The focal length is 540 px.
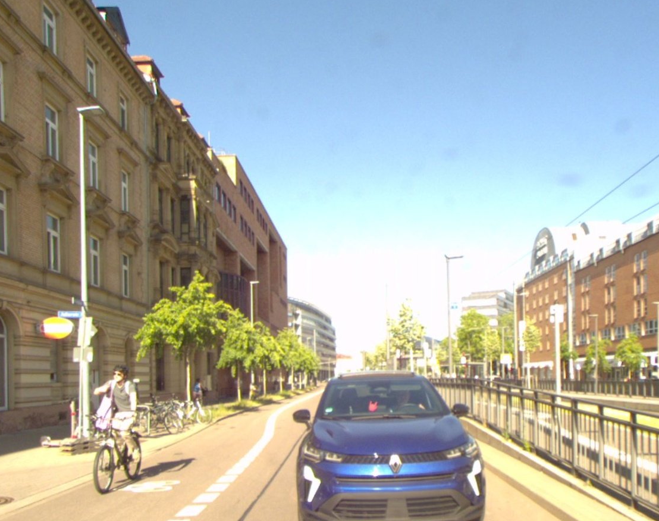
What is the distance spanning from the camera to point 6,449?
12982 millimetres

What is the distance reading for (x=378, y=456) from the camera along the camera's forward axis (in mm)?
4480

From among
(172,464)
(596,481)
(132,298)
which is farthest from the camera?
(132,298)

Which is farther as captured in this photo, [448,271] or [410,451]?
[448,271]

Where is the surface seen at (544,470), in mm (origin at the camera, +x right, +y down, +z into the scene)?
(3083, 2936, 7145)

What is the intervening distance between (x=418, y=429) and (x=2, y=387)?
1583cm

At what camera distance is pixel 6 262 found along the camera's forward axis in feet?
55.3

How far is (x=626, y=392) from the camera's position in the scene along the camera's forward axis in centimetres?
2645

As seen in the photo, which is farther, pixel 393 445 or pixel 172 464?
pixel 172 464

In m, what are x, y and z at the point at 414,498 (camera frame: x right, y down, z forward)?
(0.76, 2.06, 4.39)

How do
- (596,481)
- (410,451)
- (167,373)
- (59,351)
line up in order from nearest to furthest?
(410,451)
(596,481)
(59,351)
(167,373)

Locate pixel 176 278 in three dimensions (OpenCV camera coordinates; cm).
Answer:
(-868, 122, 3207)

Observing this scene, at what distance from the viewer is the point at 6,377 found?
16.7m

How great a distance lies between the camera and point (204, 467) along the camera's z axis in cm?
1018

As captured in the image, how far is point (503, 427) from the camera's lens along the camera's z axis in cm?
910

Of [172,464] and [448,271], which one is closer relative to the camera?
[172,464]

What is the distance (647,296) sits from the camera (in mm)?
63226

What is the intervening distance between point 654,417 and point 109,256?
22130mm

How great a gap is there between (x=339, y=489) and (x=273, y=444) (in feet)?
32.1

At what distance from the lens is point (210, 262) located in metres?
34.7

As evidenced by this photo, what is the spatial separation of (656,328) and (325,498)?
6799 cm

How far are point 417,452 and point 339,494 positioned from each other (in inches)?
31.4

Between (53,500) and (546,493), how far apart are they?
6922 mm
